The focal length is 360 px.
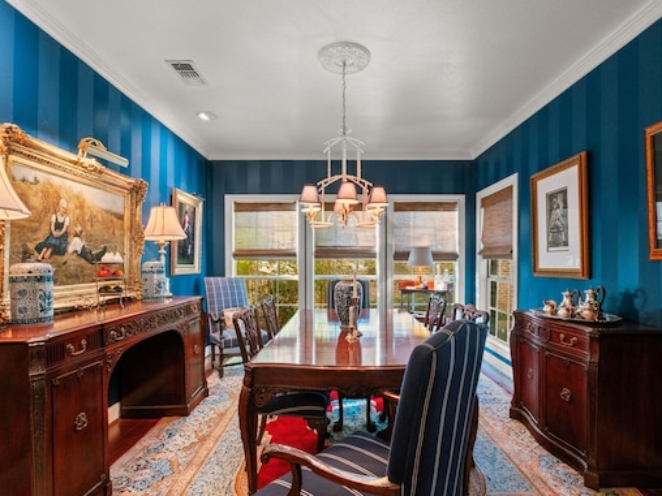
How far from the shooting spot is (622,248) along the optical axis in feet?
7.87

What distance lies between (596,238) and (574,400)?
1.23 meters

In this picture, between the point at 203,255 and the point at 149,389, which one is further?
the point at 203,255

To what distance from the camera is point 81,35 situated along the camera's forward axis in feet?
8.44

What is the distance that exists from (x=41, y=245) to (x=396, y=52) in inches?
106

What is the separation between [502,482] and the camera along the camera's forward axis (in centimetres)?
205

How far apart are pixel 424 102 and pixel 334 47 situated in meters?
1.28

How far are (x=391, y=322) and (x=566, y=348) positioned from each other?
4.01 ft

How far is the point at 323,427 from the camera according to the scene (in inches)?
82.5

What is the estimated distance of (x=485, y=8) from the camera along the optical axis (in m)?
2.21

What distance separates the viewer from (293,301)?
5.31 meters

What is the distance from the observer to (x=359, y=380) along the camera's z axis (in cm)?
169

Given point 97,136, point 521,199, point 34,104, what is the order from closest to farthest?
point 34,104 < point 97,136 < point 521,199

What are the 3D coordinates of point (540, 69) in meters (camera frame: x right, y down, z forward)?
(1.70, -1.44, 2.93)

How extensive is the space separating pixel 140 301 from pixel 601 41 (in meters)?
4.02

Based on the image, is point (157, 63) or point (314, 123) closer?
point (157, 63)

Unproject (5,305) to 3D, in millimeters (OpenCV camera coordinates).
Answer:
(-1729, 309, 1978)

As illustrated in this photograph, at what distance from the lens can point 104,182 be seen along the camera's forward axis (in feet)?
9.50

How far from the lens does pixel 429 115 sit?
3.86 m

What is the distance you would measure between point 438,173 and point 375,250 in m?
1.44

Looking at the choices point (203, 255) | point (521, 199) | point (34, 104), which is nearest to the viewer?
point (34, 104)

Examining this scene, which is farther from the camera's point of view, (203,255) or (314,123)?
(203,255)

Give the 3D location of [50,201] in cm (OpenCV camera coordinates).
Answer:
(-179, -30, 238)
